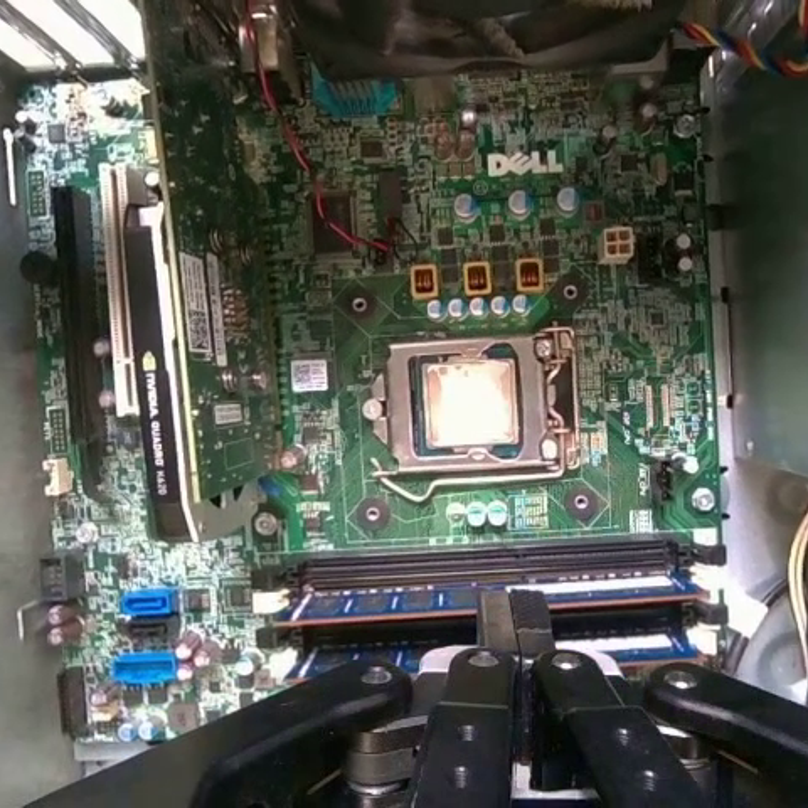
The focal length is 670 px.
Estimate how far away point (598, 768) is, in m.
0.082
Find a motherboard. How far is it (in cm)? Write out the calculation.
Location: (418, 352)
Edge pixels: (39, 376), (710, 354)
Span in the image = √((710 − 39)² + (376 − 354)²) = 671 px
True span ≈ 24.3 cm
Depth = focal length × true span ÷ span in the image = 670 × 24.3 ÷ 671 = 24.3 cm
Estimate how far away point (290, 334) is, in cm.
23.9
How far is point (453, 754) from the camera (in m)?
0.084
